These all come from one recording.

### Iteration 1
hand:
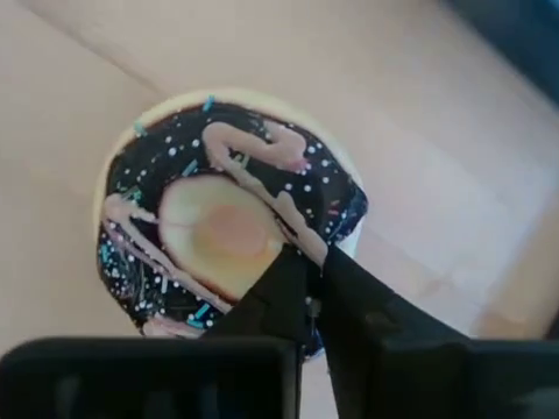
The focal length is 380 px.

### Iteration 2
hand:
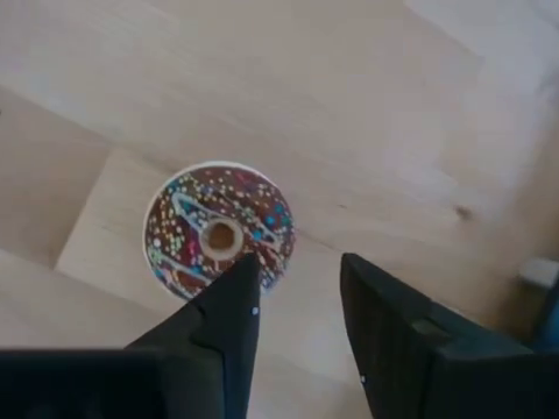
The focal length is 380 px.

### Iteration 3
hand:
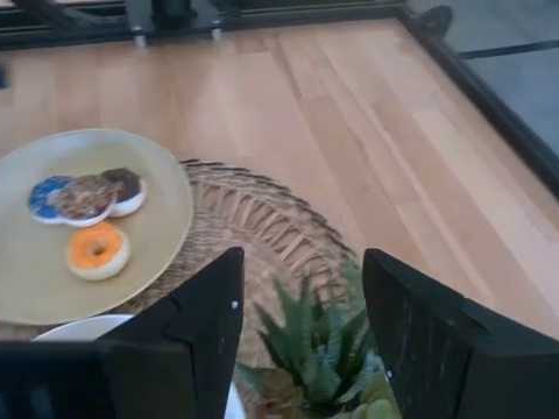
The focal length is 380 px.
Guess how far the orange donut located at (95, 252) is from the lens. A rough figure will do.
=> The distance from the camera to the orange donut located at (95, 252) is 31cm.
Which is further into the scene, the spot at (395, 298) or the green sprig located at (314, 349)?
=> Of the spot at (395, 298) and the green sprig located at (314, 349), the more remote from the camera is the green sprig located at (314, 349).
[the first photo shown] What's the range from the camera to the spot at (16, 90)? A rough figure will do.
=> In camera coordinates, the spot at (16, 90) has a depth of 14cm.
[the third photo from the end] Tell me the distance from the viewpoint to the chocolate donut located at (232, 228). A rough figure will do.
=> The depth of the chocolate donut located at (232, 228) is 11cm.
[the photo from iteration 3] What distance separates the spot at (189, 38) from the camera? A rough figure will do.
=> The camera is separated from the spot at (189, 38) by 55cm.
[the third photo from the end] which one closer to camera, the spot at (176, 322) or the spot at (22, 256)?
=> Of the spot at (176, 322) and the spot at (22, 256), nearest the camera position is the spot at (176, 322).
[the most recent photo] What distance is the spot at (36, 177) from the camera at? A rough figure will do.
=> The estimated depth of the spot at (36, 177) from the camera is 37cm.
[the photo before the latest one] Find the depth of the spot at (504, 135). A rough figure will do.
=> The estimated depth of the spot at (504, 135) from the camera is 17cm.
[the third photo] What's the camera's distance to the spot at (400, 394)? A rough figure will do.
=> The range from the camera to the spot at (400, 394) is 8cm.
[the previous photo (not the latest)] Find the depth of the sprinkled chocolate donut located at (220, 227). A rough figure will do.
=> The picture puts the sprinkled chocolate donut located at (220, 227) at a depth of 13cm.
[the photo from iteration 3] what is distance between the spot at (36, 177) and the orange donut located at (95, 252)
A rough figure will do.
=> The distance from the spot at (36, 177) to the orange donut located at (95, 252) is 12cm.
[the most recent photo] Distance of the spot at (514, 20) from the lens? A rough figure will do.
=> The z-distance from the camera to the spot at (514, 20) is 248cm.
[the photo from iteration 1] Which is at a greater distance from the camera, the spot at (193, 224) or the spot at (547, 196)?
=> From the camera's viewpoint, the farther of the spot at (193, 224) and the spot at (547, 196) is the spot at (547, 196).
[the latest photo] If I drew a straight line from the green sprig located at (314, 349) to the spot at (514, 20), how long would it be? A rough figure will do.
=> The 3D distance between the green sprig located at (314, 349) and the spot at (514, 20) comes to 302cm.
